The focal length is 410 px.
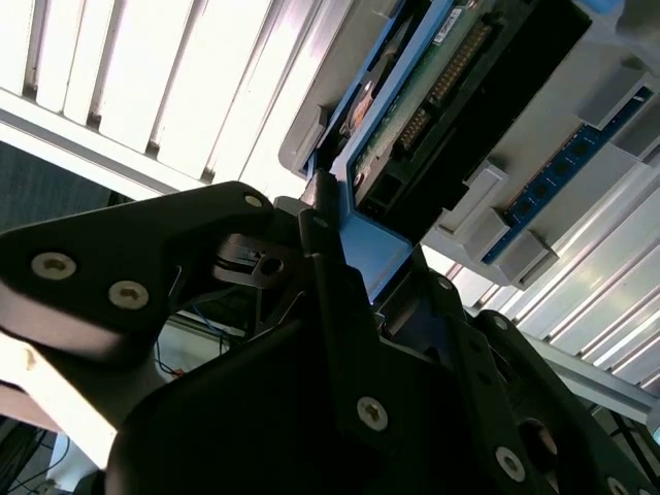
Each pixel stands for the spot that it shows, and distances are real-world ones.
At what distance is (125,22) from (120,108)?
52 mm

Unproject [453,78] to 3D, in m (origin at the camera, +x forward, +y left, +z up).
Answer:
(0.109, -0.033, 0.044)

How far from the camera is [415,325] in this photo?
4.64 inches

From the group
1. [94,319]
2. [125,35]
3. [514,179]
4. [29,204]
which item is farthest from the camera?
[29,204]

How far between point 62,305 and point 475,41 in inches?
4.26

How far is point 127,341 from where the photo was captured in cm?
6.4

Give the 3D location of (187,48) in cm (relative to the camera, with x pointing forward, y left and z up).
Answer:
(24.2, 8.5, 11.7)

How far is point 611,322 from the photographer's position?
1.142 feet

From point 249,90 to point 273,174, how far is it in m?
0.06

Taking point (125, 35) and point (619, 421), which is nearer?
point (125, 35)

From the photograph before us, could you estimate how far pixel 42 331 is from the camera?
6.4 centimetres

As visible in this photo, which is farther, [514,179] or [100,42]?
[514,179]

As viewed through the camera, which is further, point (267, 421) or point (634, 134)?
point (634, 134)

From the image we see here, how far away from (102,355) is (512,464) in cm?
6.9

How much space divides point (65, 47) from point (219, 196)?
0.22 metres

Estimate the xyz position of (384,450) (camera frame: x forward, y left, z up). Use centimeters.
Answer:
(6.0, -0.8, -3.0)

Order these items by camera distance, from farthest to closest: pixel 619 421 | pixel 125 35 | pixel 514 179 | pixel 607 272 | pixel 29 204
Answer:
pixel 619 421, pixel 29 204, pixel 607 272, pixel 514 179, pixel 125 35

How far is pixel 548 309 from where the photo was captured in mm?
342

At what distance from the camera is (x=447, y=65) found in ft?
0.36

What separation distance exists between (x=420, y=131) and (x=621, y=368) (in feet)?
1.28

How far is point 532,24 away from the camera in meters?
0.10

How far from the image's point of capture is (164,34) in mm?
238

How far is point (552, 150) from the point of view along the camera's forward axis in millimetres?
263
